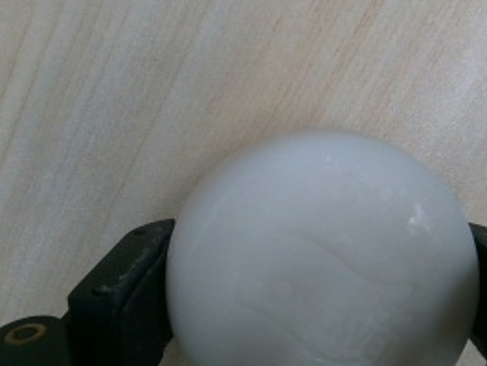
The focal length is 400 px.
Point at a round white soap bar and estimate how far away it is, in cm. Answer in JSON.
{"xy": [322, 271], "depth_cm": 7.3}
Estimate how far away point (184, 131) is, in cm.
10.7
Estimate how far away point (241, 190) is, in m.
0.074
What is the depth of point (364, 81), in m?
0.108
